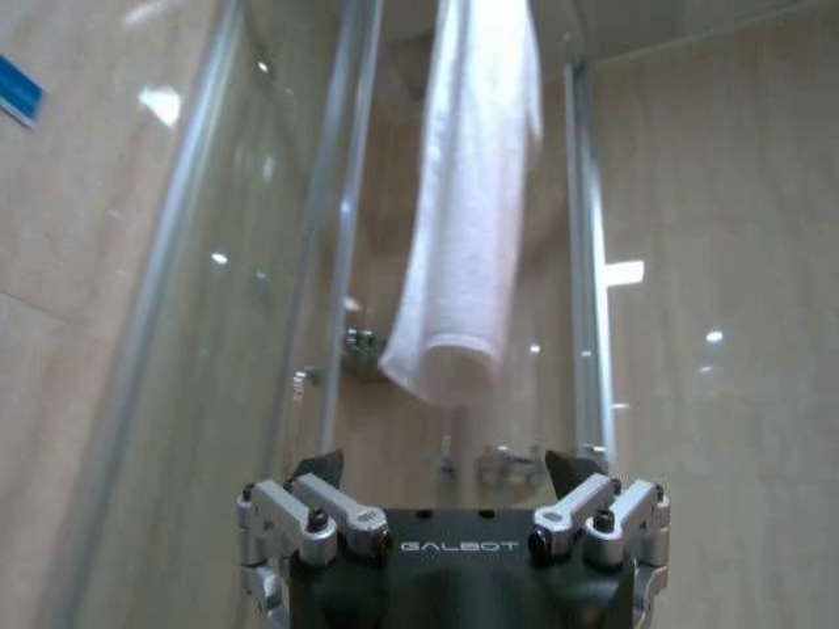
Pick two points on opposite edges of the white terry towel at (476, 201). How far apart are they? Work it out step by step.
True size ≈ 16.5 cm
Endpoints: (420, 192), (522, 209)
Size in pixels = sqrt((522 - 420)^2 + (209 - 192)^2) = 103 px
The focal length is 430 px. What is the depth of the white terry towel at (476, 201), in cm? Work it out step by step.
Depth = focal length * true size / size in pixels = 430 * 16.5 / 103 = 68.9 cm
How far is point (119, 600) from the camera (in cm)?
73.0
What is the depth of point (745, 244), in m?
1.287
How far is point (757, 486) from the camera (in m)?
1.070
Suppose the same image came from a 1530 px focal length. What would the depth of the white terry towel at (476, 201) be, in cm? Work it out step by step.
Depth = focal length * true size / size in pixels = 1530 * 16.5 / 103 = 245.1 cm
